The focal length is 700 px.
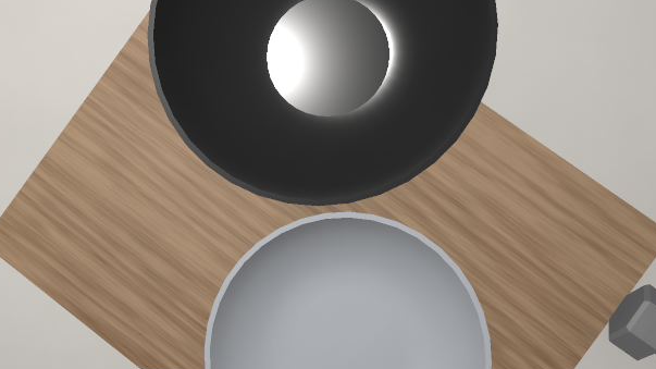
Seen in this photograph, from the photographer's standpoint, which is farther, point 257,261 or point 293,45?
point 293,45

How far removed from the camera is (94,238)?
40.7cm

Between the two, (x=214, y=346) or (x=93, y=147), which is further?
(x=93, y=147)

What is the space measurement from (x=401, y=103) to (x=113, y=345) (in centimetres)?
21.4

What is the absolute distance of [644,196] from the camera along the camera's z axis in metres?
0.38

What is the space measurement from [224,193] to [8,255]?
0.13m

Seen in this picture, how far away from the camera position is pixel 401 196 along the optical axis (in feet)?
1.29

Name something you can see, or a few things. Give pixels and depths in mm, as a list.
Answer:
- bowl [321,83]: 396 mm

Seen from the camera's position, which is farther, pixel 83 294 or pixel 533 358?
pixel 83 294

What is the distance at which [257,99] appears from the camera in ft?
1.30

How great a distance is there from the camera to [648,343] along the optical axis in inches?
13.63

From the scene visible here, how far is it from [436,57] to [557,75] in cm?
6.9

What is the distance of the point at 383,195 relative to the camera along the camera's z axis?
393 mm

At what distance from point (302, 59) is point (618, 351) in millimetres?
235

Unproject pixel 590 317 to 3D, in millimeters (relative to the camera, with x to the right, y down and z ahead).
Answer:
(141, 72, 380)

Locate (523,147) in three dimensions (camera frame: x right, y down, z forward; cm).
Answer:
(10.8, -2.0, 38.8)

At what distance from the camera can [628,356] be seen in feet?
1.24

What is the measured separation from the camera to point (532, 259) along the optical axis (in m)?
0.38
